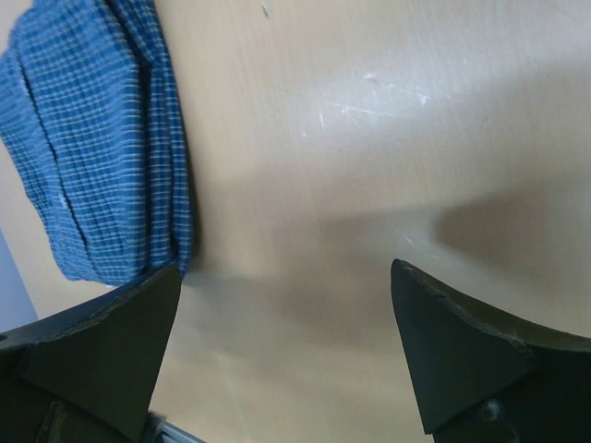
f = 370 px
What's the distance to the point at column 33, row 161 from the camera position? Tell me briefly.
Approximately 34.3 centimeters.
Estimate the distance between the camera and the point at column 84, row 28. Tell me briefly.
The point at column 84, row 28 sits about 21.7 centimeters away.
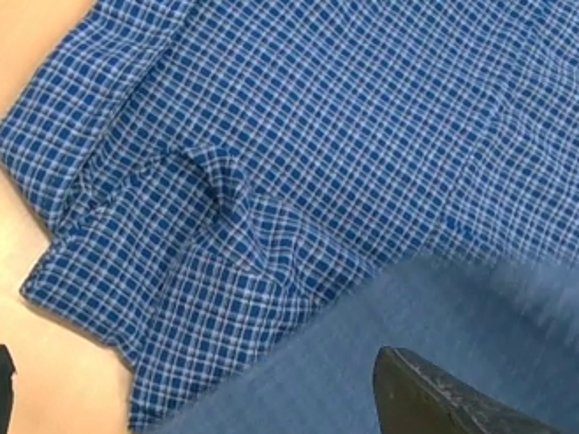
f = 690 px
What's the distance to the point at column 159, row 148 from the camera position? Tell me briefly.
Approximately 28.6 centimeters.
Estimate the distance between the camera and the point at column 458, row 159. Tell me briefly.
The point at column 458, row 159 sits about 33.4 centimeters away.
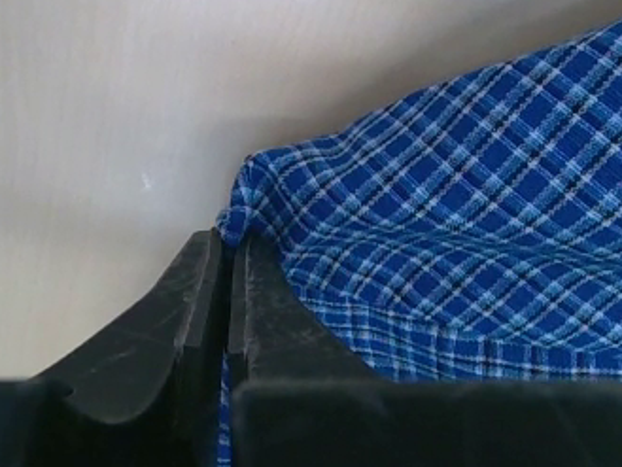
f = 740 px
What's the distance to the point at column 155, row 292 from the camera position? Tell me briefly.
Approximately 10.8 centimeters.
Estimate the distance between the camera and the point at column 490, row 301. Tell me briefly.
The point at column 490, row 301 sits about 15.0 centimeters away.
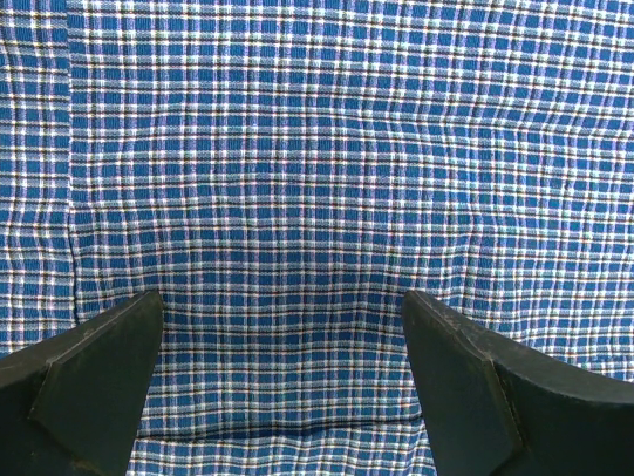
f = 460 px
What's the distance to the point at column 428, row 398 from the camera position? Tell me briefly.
Approximately 12.5 centimeters.
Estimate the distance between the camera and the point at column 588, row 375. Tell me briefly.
The point at column 588, row 375 sits about 8.1 centimeters away.
